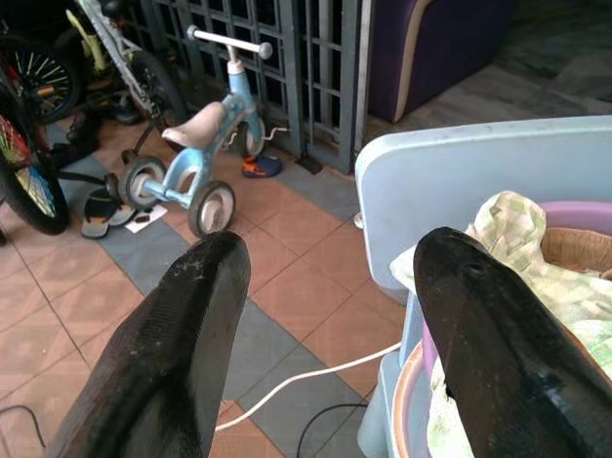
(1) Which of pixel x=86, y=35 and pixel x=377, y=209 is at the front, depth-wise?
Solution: Pixel x=377, y=209.
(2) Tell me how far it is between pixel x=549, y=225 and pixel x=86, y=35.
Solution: Roughly 1.871 metres.
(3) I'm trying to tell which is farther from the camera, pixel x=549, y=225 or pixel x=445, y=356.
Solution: Farther: pixel x=549, y=225
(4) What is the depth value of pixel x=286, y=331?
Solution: Around 0.980 metres.
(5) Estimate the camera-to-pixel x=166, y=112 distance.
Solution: Pixel x=166, y=112 sits about 1.426 metres away.
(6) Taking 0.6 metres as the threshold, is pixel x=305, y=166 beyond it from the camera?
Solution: Yes
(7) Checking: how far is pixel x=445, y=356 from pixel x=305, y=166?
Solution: I'd say 1.326 metres.
